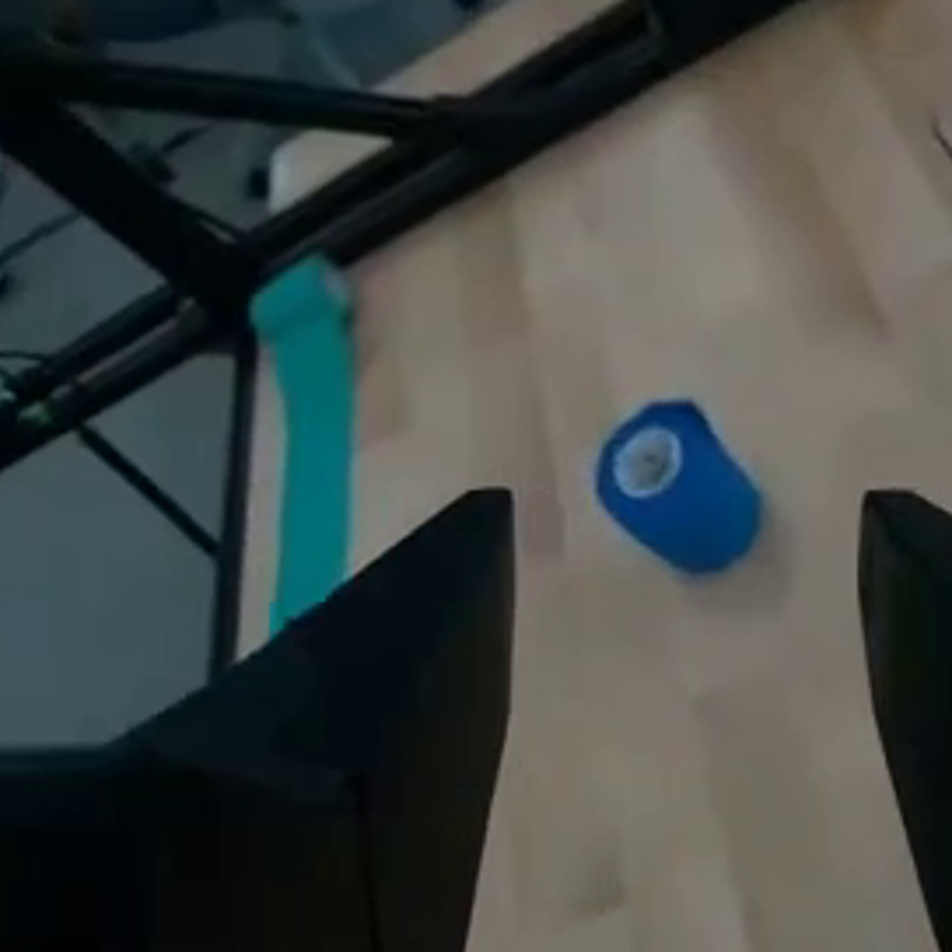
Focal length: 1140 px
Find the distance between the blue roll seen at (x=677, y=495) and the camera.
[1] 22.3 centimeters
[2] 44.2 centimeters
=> 2
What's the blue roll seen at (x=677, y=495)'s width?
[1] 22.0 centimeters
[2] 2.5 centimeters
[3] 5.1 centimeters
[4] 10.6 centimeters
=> 3
